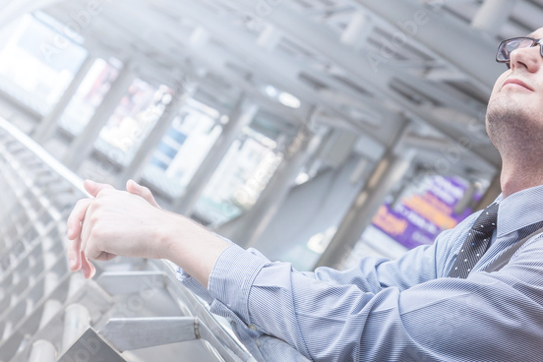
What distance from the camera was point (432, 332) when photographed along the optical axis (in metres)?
1.01

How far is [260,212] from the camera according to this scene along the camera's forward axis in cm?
1785

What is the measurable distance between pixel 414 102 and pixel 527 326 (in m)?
12.2

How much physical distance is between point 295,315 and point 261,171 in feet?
91.4

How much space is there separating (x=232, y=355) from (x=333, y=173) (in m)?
20.4

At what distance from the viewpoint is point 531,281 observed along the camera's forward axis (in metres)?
0.99

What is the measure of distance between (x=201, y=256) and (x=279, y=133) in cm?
2552

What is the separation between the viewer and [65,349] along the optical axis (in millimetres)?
1277

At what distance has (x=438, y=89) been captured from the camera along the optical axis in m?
11.7

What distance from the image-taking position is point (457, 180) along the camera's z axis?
21.2m

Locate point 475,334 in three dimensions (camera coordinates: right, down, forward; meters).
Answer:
(0.28, 0.21, 0.98)

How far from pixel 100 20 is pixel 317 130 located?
6258mm

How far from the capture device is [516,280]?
993 millimetres

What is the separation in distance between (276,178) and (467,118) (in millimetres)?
6787

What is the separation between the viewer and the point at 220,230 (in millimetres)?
20856

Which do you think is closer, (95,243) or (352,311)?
(352,311)

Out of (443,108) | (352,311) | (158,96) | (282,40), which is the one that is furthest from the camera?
(158,96)

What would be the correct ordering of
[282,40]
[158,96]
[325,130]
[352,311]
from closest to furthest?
[352,311] < [282,40] < [325,130] < [158,96]

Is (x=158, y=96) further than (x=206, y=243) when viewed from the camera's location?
Yes

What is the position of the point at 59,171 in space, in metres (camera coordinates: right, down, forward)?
(-0.81, -0.04, 2.92)

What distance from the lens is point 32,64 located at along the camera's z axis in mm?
28131

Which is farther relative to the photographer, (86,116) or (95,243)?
(86,116)

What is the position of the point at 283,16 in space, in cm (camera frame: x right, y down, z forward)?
(20, -254, 1128)
